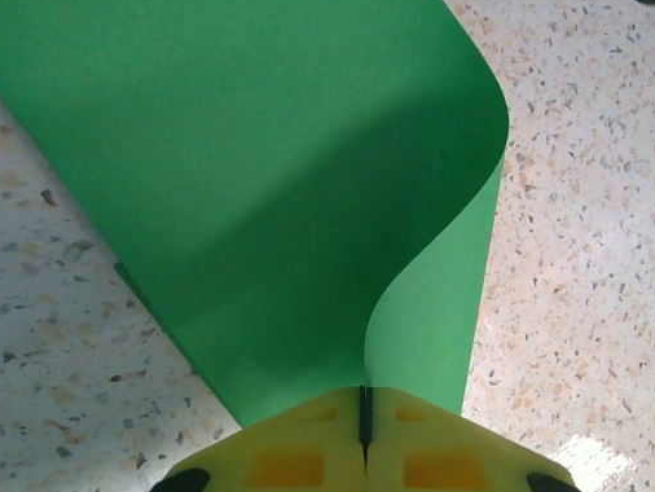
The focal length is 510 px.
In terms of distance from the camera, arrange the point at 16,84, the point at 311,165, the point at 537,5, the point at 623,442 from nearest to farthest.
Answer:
the point at 16,84
the point at 311,165
the point at 537,5
the point at 623,442

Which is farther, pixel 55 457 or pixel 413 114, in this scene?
pixel 413 114

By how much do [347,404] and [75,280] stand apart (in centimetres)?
6.4

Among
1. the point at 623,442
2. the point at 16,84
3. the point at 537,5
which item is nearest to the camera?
the point at 16,84

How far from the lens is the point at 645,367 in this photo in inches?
6.63

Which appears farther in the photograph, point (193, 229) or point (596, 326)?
point (596, 326)

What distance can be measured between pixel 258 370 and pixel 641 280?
133mm

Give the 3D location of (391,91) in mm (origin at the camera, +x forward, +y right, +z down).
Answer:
(129, 17, -40)

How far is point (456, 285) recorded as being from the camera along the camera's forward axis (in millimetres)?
131

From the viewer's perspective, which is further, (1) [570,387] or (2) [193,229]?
(1) [570,387]

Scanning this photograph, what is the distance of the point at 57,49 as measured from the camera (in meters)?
0.103

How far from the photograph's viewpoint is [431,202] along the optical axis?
13.5 cm

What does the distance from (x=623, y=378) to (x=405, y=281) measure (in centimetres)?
9.9

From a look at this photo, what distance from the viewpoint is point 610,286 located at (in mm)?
161

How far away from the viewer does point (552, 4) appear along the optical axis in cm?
14.7

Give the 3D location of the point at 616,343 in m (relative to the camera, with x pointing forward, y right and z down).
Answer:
(0.163, 0.097, 0.033)

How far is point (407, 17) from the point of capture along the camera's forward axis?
0.129 metres

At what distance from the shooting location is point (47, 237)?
0.349ft

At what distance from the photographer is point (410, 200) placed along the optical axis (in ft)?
0.436

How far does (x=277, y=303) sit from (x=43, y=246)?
50mm

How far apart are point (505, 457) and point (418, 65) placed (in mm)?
101

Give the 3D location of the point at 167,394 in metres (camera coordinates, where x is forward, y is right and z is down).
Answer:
(0.116, -0.036, 0.033)

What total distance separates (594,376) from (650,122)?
89mm
